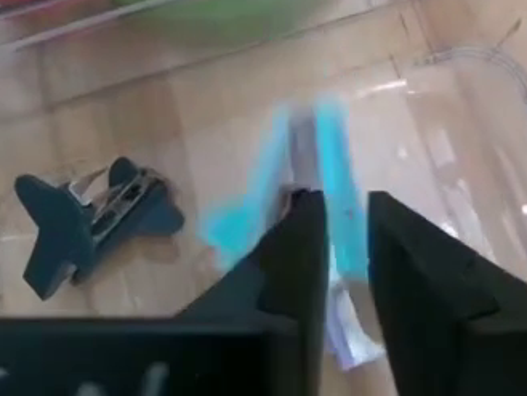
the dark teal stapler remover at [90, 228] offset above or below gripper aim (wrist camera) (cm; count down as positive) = +2.6
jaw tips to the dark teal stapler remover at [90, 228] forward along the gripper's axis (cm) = 4.0
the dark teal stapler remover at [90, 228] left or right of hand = left
